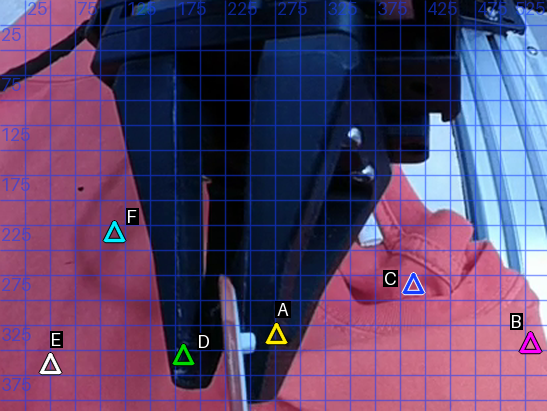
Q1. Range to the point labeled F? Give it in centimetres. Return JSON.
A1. {"result_cm": 22.1}

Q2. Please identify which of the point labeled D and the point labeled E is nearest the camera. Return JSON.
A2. {"result": "point labeled D"}

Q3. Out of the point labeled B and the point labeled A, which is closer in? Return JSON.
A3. {"result": "point labeled A"}

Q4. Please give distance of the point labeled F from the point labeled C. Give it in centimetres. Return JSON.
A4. {"result_cm": 14.3}

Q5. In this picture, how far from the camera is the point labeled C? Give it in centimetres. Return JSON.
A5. {"result_cm": 19.7}

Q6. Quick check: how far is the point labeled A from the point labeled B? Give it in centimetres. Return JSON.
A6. {"result_cm": 14.6}

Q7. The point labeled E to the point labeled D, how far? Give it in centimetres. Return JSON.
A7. {"result_cm": 12.1}

